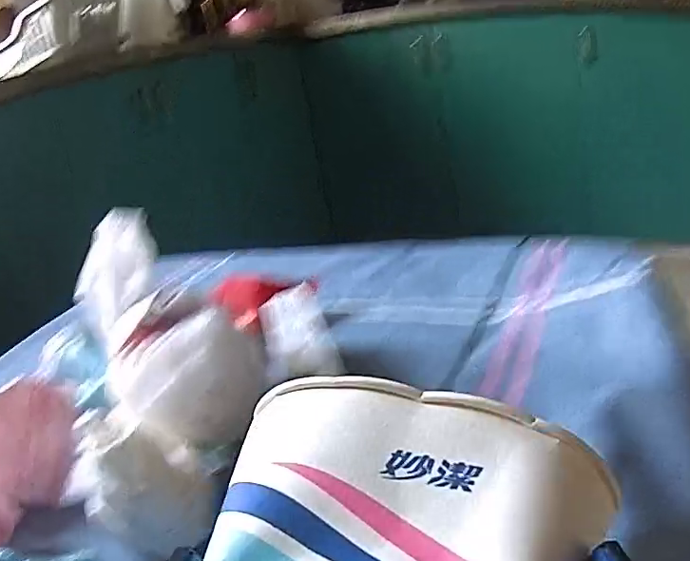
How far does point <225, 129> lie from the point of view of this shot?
About 148.3 cm.
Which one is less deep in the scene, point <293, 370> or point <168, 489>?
Point <168, 489>.
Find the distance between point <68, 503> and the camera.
About 26.0 cm.
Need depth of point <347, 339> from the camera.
About 36.6 cm.
